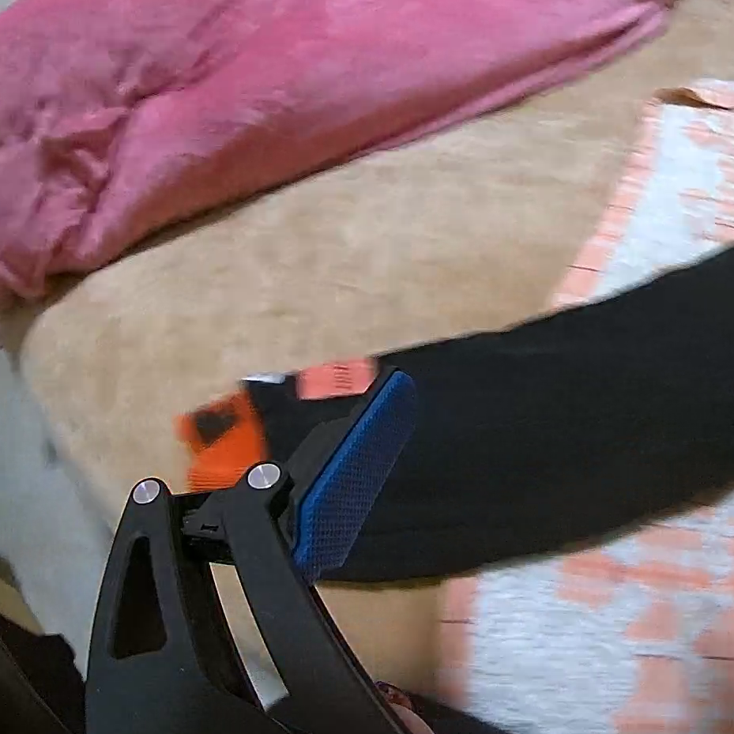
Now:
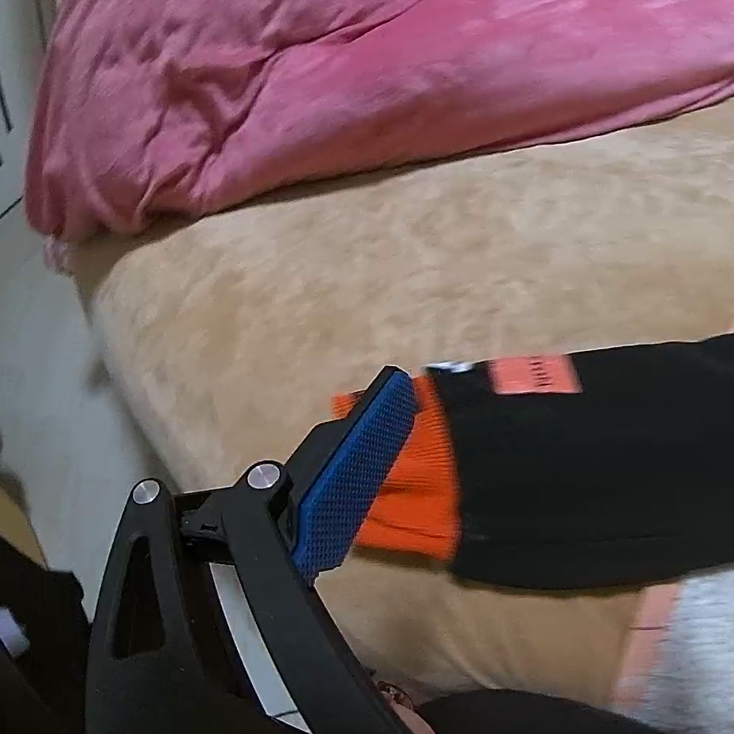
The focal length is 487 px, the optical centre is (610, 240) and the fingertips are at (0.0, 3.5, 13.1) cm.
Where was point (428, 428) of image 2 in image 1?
[245, 437]
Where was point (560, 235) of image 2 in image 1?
[386, 239]
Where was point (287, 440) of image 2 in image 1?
[157, 463]
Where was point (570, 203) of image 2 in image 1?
[399, 206]
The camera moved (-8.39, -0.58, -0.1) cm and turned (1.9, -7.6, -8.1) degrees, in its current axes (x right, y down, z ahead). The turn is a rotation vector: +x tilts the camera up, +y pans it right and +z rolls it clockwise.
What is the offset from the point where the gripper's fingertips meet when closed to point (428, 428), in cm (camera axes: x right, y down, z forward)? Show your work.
Match in image 1: (245, 437)
Lens distortion: too large to triangulate
Depth ≈ 19.4 cm
Right of the camera ≈ -8.1 cm
Down from the camera ≈ 8.3 cm
Offset = (right, down, depth) − fingertips = (-8.1, 8.3, 19.4) − (0.0, 3.5, 13.1) = (-8.1, 4.8, 6.3) cm
Is that point where the fingertips would close? no
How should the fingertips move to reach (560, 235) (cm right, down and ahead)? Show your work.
Match in image 1: (386, 239)
Lens distortion: too large to triangulate
Depth ≈ 35.0 cm
Right of the camera = (x − centre x) × depth ÷ focal length = (560 − 610) × 35.0 ÷ 487 = -3.6 cm
Down from the camera = (y − centre y) × depth ÷ focal length = (235 − 240) × 35.0 ÷ 487 = -0.4 cm
Offset = (right, down, depth) − fingertips = (-3.6, -0.4, 35.0) − (0.0, 3.5, 13.1) = (-3.6, -3.9, 21.9) cm
Is that point where the fingertips would close? no
